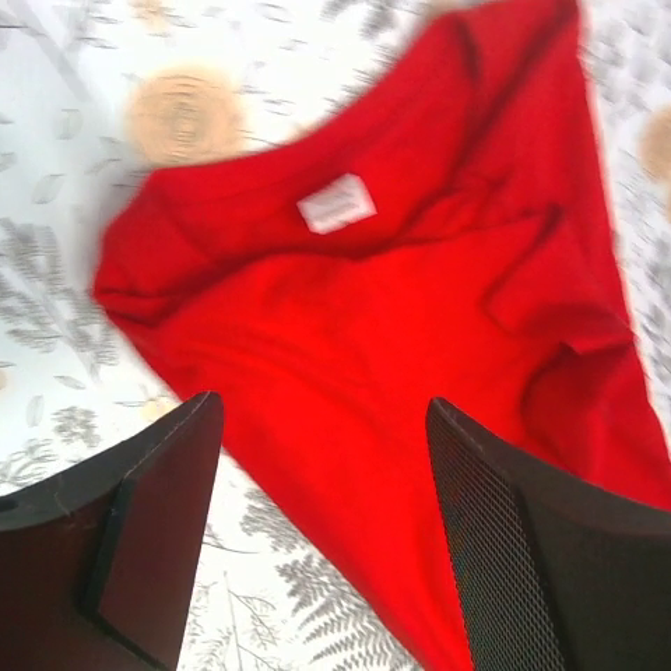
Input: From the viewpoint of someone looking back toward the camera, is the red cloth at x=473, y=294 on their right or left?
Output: Left.
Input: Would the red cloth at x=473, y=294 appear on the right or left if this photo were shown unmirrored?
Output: Right.
